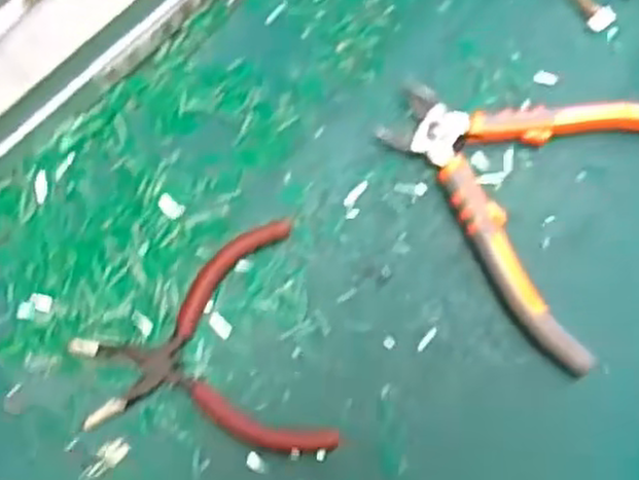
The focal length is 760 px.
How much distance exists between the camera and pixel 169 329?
0.354 metres

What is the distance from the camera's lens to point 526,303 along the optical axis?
35.0 centimetres

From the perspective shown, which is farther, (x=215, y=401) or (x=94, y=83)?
(x=94, y=83)

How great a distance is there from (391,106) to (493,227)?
0.079 m

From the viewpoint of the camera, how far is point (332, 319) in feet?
1.177

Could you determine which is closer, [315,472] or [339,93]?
[315,472]

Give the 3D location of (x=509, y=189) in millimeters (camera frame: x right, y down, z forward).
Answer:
(94, -25, 376)

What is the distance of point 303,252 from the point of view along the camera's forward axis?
36.6cm

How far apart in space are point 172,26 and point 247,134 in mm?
67

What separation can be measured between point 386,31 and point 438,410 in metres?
0.191

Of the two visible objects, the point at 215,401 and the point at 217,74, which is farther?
the point at 217,74

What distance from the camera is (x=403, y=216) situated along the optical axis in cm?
37.1

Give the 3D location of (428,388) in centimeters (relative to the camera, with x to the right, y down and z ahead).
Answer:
(5.1, 6.9, 35.1)

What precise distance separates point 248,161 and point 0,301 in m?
0.133

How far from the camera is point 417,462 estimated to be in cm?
34.3

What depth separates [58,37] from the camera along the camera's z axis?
0.353 metres

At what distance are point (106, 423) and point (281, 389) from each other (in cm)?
8.0

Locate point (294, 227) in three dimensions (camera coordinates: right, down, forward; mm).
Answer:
(-12, -6, 368)

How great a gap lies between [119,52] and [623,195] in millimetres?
253

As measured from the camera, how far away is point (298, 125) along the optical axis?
1.239ft

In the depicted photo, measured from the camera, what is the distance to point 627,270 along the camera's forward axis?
14.34 inches
